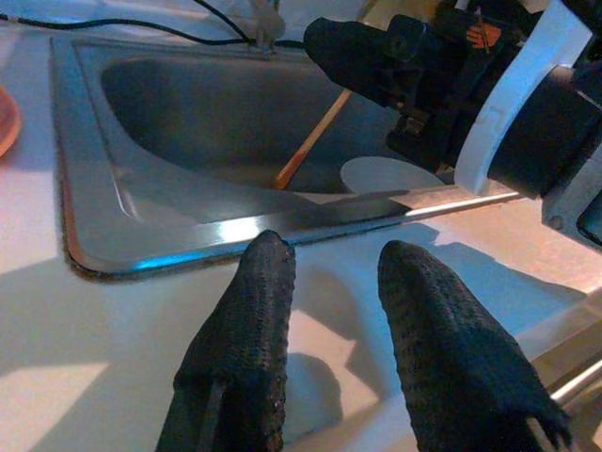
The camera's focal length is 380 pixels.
Q1. Quick one: depth of the point at (446, 240)? Reply in plain English.
A1. The range from the camera to the point at (446, 240) is 18.3 cm.

Q2. how far is the point at (355, 319) from the point at (243, 257) in real life
Reply in plain English.
A2. A string stretched from the point at (243, 257) to the point at (355, 319) would measure 5.7 cm.

Q3. Depth of the point at (112, 215) from the viewer? Reply in plain English.
A3. The camera depth at the point at (112, 215) is 14.3 cm.

Q4. How far is the point at (355, 319) from where the picture was taken? Reply in plain English.
A4. The point at (355, 319) appears at a camera distance of 12.9 cm.

Q5. distance from camera to the point at (226, 334)? Reply in plain English.
A5. The z-distance from the camera to the point at (226, 334) is 6.4 cm.

Q6. Camera distance of the point at (505, 284)? Reply in plain English.
A6. The point at (505, 284) sits 16.6 cm from the camera.

Q7. What distance is the point at (360, 249) from the camera at? Reply in plain English.
A7. The z-distance from the camera to the point at (360, 249) is 16.3 cm.

Q8. Need depth of the point at (243, 257) from the camera. Reply in plain English.
A8. The point at (243, 257) is at a depth of 8.8 cm.

